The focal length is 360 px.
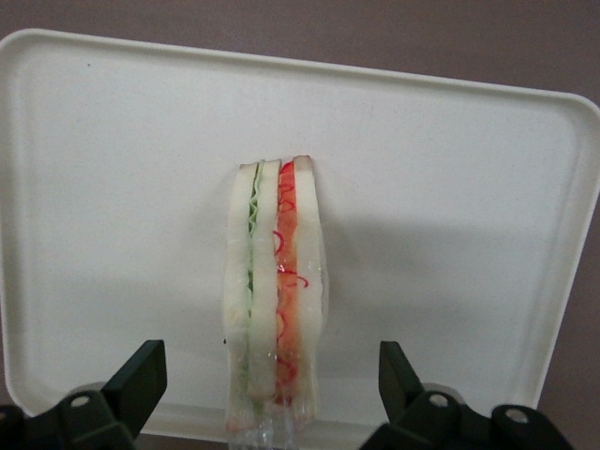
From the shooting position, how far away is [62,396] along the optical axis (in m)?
0.269

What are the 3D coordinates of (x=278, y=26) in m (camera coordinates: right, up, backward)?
(-0.014, 0.122, -0.217)

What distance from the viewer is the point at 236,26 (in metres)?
0.217

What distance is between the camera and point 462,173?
0.765 ft

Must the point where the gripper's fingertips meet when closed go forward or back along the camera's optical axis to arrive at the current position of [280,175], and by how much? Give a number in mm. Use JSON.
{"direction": "forward", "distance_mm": 55}

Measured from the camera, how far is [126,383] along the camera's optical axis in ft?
0.379

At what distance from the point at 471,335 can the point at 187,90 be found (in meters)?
0.251

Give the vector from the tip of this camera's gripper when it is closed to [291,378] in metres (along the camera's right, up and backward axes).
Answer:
(0.007, -0.013, 0.005)

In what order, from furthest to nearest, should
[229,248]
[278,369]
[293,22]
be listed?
1. [293,22]
2. [229,248]
3. [278,369]

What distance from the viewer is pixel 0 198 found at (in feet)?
0.778

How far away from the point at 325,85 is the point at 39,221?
20.9 centimetres

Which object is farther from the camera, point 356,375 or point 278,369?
point 356,375

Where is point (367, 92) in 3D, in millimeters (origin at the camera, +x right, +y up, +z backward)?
(40, 85, -224)

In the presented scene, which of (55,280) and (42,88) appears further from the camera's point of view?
(55,280)

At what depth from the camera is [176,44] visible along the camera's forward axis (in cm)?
22.0

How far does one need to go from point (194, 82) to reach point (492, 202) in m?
0.205

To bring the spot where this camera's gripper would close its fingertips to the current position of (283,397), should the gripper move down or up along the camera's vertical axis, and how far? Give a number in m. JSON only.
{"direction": "down", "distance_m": 0.020}

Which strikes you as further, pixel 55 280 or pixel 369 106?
pixel 55 280

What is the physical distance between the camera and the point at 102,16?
217mm

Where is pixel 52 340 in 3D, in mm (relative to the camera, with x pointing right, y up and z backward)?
(-180, -80, -261)

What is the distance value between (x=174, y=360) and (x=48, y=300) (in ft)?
0.321

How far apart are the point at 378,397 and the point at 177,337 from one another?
0.153 metres

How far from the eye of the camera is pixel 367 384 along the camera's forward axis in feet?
0.871

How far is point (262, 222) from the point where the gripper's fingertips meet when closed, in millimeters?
63

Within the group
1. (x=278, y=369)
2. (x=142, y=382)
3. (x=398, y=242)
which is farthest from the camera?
(x=398, y=242)

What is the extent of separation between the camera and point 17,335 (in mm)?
258

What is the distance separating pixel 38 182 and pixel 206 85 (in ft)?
0.421
